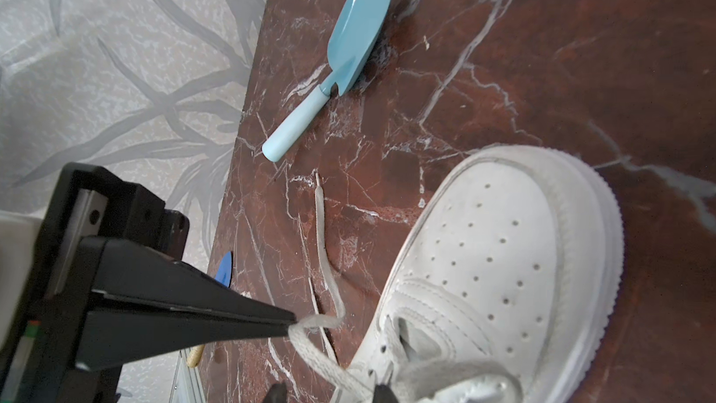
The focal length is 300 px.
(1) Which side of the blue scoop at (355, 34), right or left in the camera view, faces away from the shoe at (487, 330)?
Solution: left
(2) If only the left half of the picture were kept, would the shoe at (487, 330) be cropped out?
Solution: yes
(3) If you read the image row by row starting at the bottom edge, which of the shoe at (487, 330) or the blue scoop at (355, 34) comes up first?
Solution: the shoe
